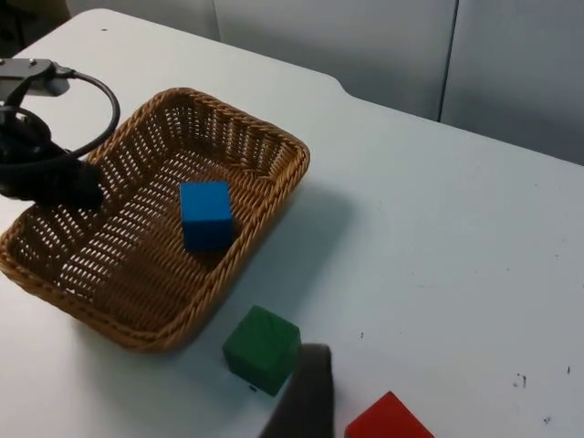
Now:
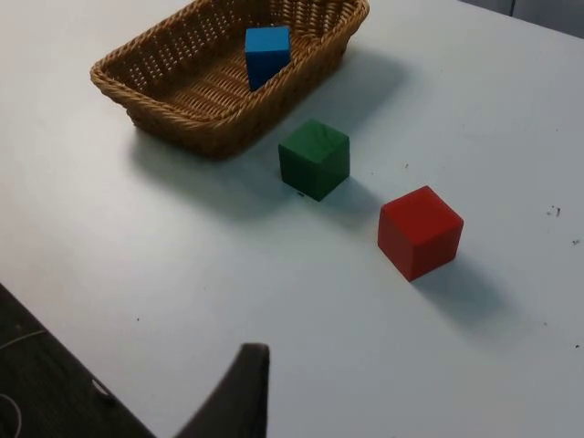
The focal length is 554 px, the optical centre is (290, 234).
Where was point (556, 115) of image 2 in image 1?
[505, 251]
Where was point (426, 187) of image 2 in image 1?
[390, 394]
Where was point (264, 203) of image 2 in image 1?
[214, 404]
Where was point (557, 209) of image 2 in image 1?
[523, 377]
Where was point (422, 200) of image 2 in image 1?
[388, 413]
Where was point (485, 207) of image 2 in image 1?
[451, 384]
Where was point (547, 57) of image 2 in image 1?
[488, 176]
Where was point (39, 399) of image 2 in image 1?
out of view
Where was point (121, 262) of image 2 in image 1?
out of view
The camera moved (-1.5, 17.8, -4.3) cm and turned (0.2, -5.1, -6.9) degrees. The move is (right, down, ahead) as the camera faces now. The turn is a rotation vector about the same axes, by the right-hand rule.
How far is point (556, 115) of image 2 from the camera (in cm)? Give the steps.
Match in image 1: (505, 251)
Lens distortion: small
With the camera's turn undone = (505, 251) rotated by (-0.2, 5.1, 6.9) degrees = (560, 283)
Parallax in y = 283 - 115 = 168 px
Pixels from centre = 283 - 234 = 49 px
Depth = (focal length · move down - pixels from centre · move ahead) / parallax = (554 · 17.8 - 49 · (-4.3)) / 168 = (9861.2 - (-210.7)) / 168 = 10071.9 / 168 = 60.0 cm
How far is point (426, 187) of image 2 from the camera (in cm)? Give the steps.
Match in image 1: (390, 394)
Lens distortion: small
With the camera's turn undone = (390, 394) rotated by (-0.2, 5.1, 6.9) degrees = (421, 413)
Parallax in y = 413 - 187 = 226 px
Pixels from centre = 413 - 234 = 179 px
Depth = (focal length · move down - pixels from centre · move ahead) / parallax = (554 · 17.8 - 179 · (-4.3)) / 226 = (9861.2 - (-769.7)) / 226 = 10630.9 / 226 = 47.0 cm
